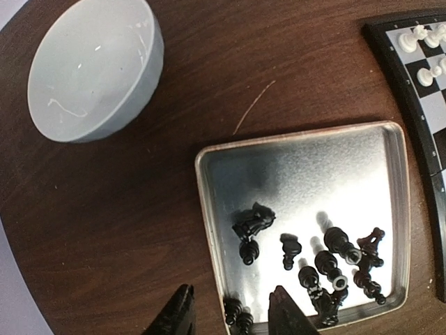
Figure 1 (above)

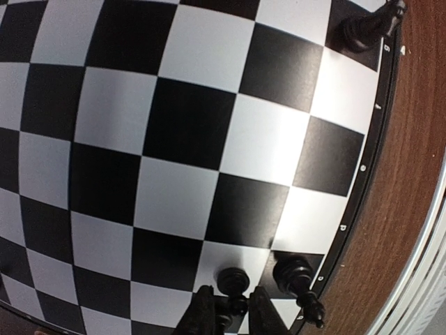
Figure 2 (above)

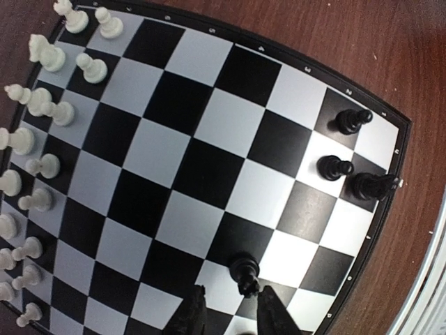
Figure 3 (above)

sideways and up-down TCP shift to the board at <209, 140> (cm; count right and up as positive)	(-1.3, +5.1)
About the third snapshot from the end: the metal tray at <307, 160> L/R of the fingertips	right
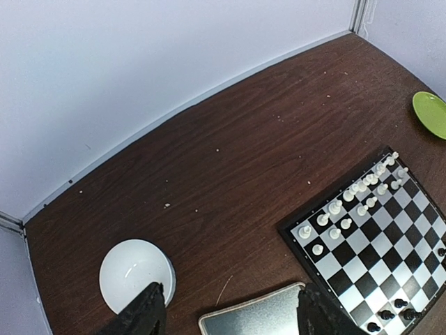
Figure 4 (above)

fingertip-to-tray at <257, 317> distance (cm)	26.7
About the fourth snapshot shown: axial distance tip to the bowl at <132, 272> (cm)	17.1
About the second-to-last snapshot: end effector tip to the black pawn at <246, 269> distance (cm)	2.9
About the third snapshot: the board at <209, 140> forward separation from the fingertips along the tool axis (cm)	6.3
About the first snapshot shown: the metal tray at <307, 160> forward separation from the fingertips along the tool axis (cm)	10.1
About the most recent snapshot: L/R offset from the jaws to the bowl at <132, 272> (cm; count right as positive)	-15.6
